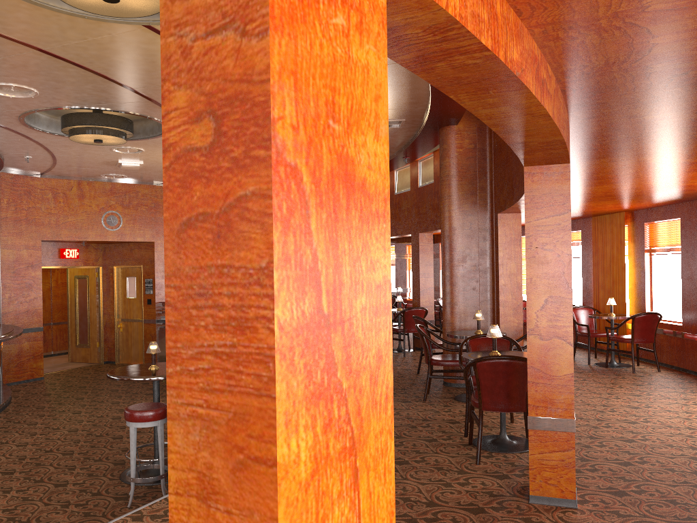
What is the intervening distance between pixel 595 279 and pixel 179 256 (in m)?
10.1

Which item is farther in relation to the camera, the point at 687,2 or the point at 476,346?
the point at 476,346

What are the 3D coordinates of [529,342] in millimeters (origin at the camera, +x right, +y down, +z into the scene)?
(1102, 445, 3680)

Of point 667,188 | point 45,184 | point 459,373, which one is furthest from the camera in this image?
point 45,184

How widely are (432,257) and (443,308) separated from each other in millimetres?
3263

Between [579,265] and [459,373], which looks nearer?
[459,373]

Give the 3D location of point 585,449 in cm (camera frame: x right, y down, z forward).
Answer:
(186, 141, 474)

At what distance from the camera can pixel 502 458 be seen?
454cm

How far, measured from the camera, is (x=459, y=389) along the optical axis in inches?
280

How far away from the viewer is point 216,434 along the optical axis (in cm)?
99

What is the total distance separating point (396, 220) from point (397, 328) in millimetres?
2346

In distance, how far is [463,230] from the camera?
7.26m

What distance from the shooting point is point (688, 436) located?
5030 mm

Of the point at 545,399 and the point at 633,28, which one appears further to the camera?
the point at 545,399

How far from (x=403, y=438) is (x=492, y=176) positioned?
3.45m

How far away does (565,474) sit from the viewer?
3.61 meters

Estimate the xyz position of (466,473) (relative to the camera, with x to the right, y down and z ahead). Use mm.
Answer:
(827, 1427, 4229)

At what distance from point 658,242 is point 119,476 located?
24.9 ft

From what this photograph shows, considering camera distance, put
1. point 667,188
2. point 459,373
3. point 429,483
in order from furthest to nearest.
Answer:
point 459,373, point 667,188, point 429,483

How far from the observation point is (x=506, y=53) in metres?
1.83

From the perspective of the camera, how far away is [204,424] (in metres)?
1.01

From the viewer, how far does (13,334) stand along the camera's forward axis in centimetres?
834

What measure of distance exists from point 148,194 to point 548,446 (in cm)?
988
